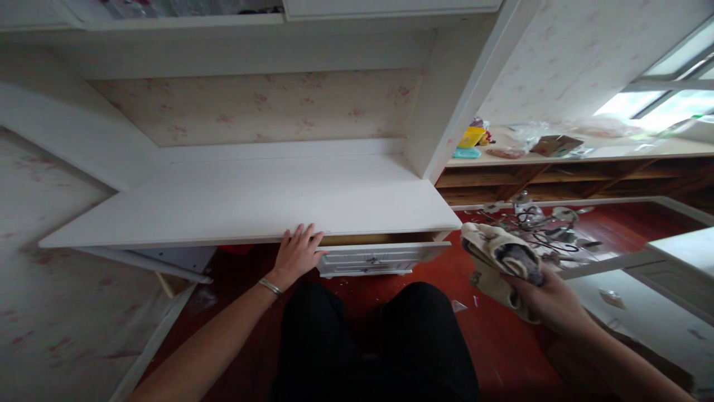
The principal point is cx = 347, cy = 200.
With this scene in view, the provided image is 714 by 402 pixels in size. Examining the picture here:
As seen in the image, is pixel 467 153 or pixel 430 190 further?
pixel 467 153

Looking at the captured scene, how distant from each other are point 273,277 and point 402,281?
1.06 metres

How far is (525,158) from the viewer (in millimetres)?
1138

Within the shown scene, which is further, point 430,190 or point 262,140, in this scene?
point 262,140

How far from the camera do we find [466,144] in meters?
1.09

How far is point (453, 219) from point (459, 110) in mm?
397

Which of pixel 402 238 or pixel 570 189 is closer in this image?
pixel 402 238

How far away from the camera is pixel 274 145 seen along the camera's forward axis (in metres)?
0.82

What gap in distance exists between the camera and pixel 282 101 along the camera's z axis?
67.0cm

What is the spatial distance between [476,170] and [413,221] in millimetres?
1007

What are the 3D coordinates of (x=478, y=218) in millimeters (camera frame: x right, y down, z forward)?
(1112, 201, 1464)

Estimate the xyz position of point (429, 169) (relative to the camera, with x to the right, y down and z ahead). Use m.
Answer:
(0.302, -0.147, 0.636)

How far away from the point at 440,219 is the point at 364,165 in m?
0.44

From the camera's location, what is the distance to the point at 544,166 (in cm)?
122.9

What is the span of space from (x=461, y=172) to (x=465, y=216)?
0.62 metres

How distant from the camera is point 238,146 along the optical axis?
0.84 metres

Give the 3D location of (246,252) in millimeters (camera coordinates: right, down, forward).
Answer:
(-739, 498, 1254)

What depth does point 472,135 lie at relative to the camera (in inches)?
40.61

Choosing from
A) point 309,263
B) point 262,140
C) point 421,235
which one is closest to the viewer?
point 309,263

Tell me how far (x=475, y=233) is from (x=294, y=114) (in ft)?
2.68

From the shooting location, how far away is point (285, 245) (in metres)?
0.43

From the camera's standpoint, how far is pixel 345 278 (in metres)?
1.11

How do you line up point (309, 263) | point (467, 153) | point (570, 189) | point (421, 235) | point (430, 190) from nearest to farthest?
point (309, 263)
point (421, 235)
point (430, 190)
point (467, 153)
point (570, 189)
